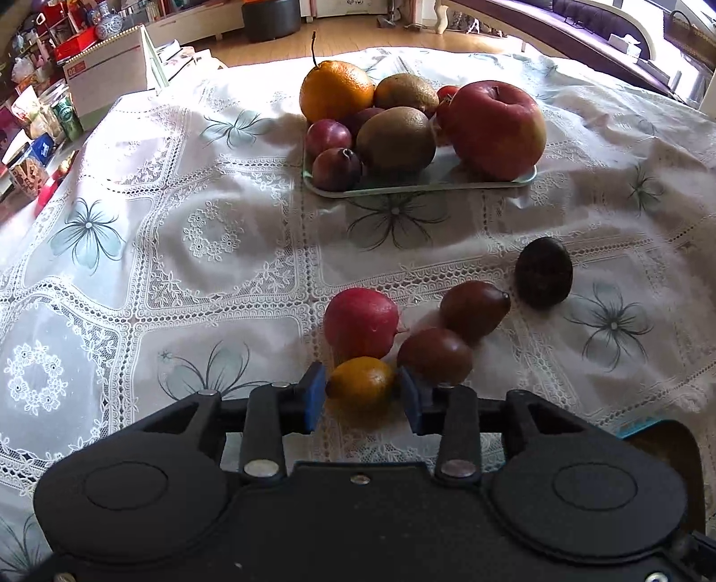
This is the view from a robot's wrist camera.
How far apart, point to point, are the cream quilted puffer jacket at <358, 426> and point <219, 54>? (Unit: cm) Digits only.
cream quilted puffer jacket not found
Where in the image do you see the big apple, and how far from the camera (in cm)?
<495, 128>, 19 centimeters
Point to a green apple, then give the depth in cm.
green apple not visible
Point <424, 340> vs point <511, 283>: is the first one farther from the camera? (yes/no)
no
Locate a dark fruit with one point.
<543, 272>
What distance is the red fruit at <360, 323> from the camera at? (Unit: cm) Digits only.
17
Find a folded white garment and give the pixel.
not in this picture
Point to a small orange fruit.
<361, 383>
